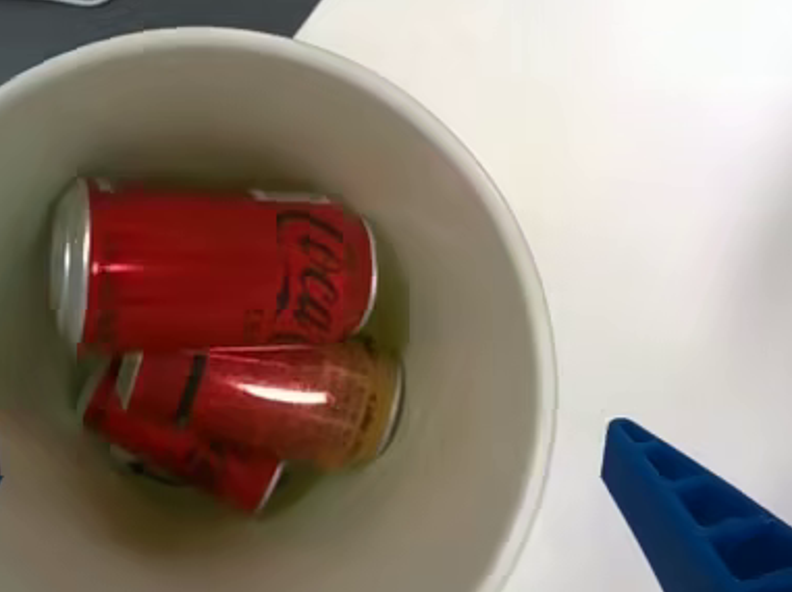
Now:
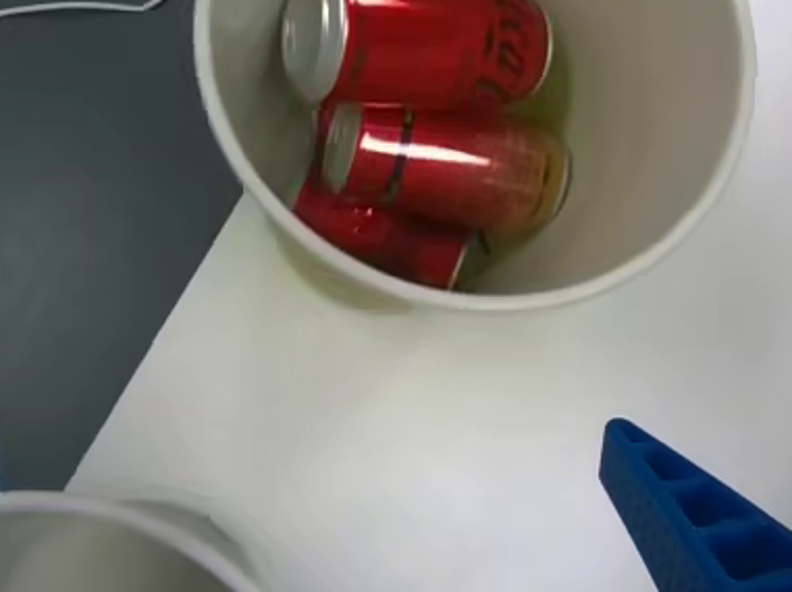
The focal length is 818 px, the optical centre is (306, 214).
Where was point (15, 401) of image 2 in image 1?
out of view
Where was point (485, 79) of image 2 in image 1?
[281, 331]
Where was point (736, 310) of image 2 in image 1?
[603, 532]
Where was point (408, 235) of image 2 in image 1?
[211, 453]
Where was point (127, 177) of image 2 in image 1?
hidden
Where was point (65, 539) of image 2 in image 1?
out of view
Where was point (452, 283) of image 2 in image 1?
[257, 511]
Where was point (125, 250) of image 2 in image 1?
hidden
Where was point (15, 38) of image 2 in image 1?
out of view
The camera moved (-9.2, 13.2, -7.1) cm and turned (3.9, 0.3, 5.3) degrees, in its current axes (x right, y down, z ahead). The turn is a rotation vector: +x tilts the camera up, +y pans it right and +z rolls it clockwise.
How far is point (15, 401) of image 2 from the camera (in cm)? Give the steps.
Same point in image 1: out of view, so can't triangulate
Depth by eye: about 121.6 cm
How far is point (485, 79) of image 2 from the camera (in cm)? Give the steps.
Same point in image 1: (281, 331)
Lens distortion: small
With the camera's turn undone = (281, 331) rotated by (-3.9, -0.3, -5.3) degrees = (290, 390)
Shift in y = 390 - 79 = 311 px
Pixels from centre = 390 - 214 = 176 px
Depth = (focal length * move down - pixels from centre * move ahead) / shift = (818 * 13.2 - 176 * (-7.1)) / 311 = (10797.6 - (-1249.6)) / 311 = 12047.2 / 311 = 38.7 cm
